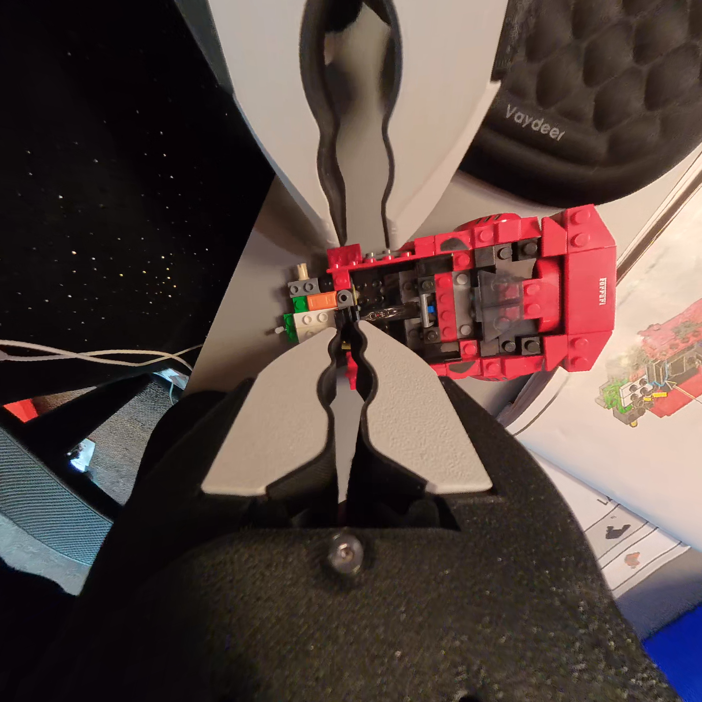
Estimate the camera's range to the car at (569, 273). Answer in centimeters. I'd estimate 11.1 cm.
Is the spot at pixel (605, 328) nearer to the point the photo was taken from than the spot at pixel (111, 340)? Yep
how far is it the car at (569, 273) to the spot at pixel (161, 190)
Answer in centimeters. Straight line: 19.5 cm.
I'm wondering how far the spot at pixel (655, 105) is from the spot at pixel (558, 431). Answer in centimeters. roughly 13.6 cm
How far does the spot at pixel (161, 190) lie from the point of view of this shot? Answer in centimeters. 15.4 cm, roughly.
